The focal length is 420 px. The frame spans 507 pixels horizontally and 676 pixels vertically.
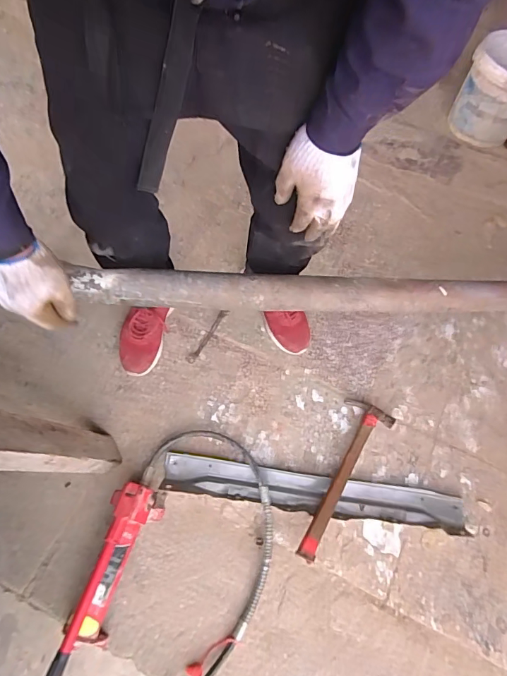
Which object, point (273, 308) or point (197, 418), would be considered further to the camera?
point (197, 418)

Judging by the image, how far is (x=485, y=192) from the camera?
4.652ft

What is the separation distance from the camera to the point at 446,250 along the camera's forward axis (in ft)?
4.290

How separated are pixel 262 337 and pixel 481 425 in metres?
0.599

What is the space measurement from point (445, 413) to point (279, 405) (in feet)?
1.383

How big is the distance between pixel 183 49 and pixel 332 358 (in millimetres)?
783

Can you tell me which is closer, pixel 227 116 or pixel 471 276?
pixel 227 116

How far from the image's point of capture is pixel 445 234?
4.359 ft

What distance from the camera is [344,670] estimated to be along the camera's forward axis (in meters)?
0.834

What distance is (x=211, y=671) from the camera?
80.9 cm

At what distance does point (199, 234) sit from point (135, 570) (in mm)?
881

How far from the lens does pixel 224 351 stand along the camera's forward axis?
3.562 ft

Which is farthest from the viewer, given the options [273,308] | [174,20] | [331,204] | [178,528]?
[178,528]

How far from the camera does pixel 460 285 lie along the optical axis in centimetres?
96.3

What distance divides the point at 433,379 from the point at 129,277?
805 mm

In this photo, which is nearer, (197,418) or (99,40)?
(99,40)

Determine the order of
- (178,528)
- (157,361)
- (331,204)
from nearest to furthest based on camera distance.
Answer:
(331,204), (178,528), (157,361)

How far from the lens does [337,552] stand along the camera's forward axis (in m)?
0.918

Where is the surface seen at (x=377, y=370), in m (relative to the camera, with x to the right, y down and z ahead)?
(0.324, 0.086, 1.090)

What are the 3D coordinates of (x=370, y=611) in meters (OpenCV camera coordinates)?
(0.246, 0.575, 0.876)

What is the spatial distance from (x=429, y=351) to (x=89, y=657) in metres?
1.046

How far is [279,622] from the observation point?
2.821 feet

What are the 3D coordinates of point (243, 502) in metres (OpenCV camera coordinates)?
(-0.023, 0.371, 0.941)
